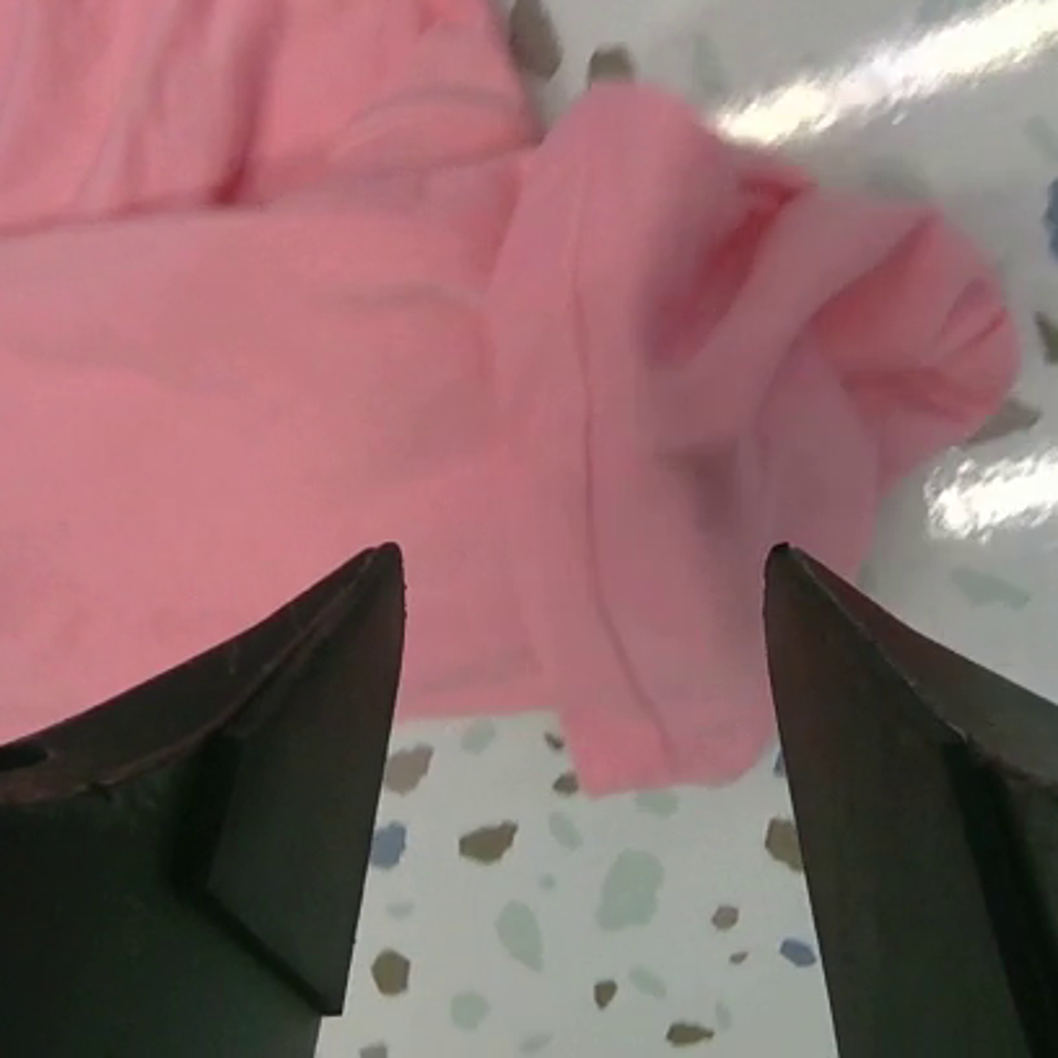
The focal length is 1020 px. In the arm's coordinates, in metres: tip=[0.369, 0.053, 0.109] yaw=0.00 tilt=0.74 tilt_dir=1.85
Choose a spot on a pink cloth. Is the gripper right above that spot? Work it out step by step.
Pink cloth: at (182, 273)
Spot straight below the gripper: (684, 458)
Gap right in the picture ≈ -0.127 m
Gap up in the picture ≈ 0.043 m
Picture right, in the arm's axes = (cos(yaw), sin(yaw)) = (cos(0.00), sin(0.00)) = (1.000, 0.000)
Picture up, in the arm's axes = (-sin(yaw), cos(yaw)) = (0.000, 1.000)
Move = gap right × picture right + gap up × picture up = -0.127 × (1.000, 0.000) + 0.043 × (0.000, 1.000) = (-0.127, 0.043) m
Target = tip + move = (0.369, 0.053) + (-0.127, 0.043) = (0.242, 0.096) m
Length of the move = √((-0.127)² + 0.043²) = 0.134 m
Lined up (within 0.02 m)? 0.134 ≥ 0.02, so no
